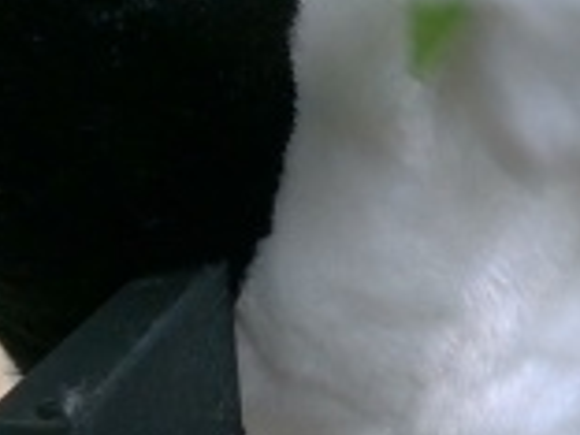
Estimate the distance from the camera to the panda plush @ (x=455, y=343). 9.8 cm.
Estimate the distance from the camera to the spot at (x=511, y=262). 9.3 cm.
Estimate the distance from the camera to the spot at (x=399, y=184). 9.5 cm.
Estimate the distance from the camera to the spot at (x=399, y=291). 9.8 cm.
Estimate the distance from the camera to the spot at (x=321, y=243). 9.5 cm.
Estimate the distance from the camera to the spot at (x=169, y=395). 7.9 cm.
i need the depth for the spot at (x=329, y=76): 9.2 cm.
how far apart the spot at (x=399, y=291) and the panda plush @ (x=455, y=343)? 0.9 cm.
